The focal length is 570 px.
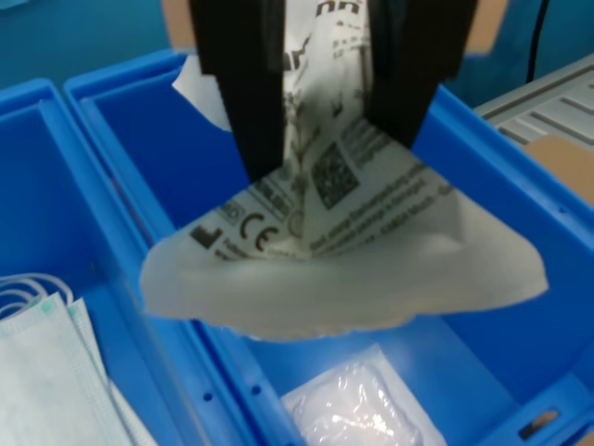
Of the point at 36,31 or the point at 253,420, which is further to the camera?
the point at 36,31

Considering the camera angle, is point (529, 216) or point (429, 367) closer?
point (529, 216)

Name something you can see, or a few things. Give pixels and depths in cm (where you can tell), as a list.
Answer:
- bin [483, 159]: 23.9 cm
- packet [343, 252]
- masks [46, 371]: 32.2 cm

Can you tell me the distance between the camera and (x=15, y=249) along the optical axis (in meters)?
0.334

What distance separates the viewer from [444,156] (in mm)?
262

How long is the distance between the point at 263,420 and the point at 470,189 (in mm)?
141

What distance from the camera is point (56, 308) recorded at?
13.73 inches

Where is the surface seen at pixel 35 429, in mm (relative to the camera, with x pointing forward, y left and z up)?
(298, 136, -107)

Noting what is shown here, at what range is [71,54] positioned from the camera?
404 millimetres

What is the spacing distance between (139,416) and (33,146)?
14.9 cm

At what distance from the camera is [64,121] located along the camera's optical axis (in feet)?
0.847

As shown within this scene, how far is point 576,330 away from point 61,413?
0.253 meters

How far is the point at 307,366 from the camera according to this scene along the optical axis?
1.045 ft

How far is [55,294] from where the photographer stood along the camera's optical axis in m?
0.355

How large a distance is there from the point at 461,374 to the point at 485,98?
387mm

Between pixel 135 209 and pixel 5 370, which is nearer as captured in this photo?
pixel 135 209

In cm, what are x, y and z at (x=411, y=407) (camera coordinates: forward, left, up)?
(29.6, -5.7, -9.5)

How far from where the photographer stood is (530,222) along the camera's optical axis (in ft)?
0.752
